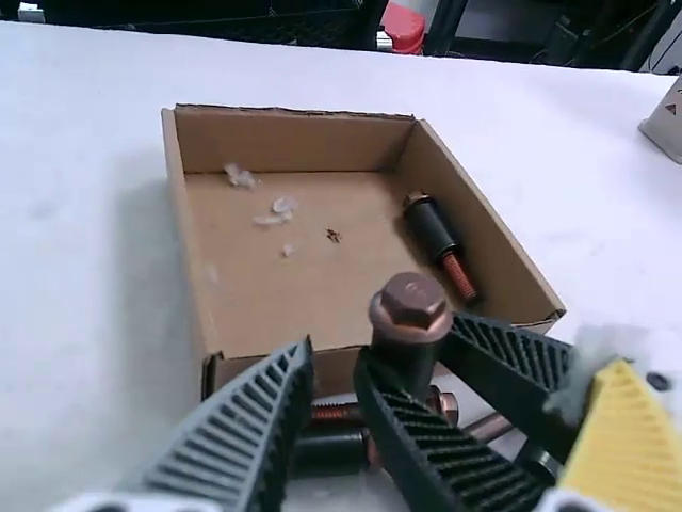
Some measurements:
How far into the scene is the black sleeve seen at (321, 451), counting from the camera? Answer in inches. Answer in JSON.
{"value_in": 7.4}
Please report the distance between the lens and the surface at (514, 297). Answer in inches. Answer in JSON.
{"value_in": 9.9}
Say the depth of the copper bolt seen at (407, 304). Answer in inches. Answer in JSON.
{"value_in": 4.6}
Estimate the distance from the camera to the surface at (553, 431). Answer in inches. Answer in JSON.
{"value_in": 4.3}
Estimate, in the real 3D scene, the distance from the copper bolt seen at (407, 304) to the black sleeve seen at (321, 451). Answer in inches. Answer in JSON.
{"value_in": 3.9}
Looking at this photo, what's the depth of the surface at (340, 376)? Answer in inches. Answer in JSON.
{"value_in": 8.2}
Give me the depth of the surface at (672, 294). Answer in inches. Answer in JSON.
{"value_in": 12.4}
